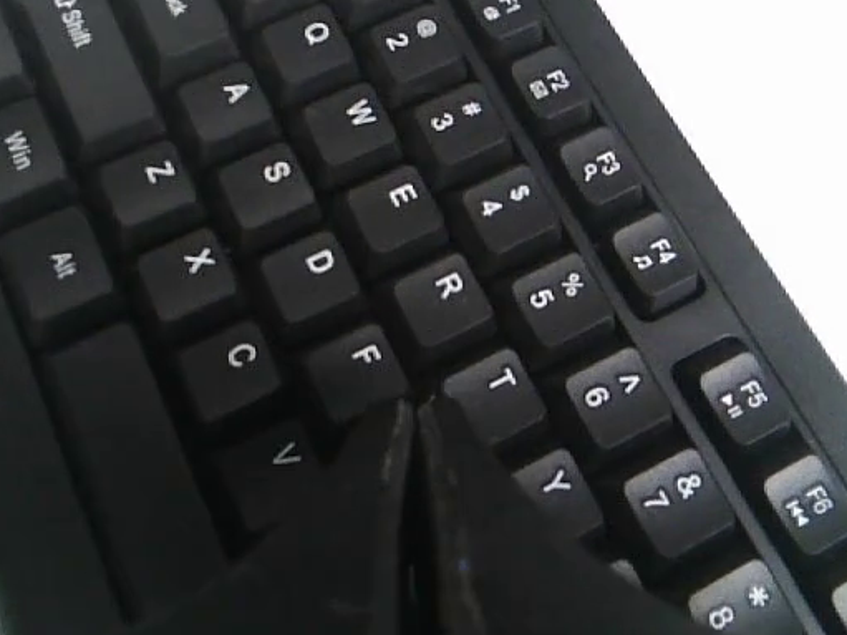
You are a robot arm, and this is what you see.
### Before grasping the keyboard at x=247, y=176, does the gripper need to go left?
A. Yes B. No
A

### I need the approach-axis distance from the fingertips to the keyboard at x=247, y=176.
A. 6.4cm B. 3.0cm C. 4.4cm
C

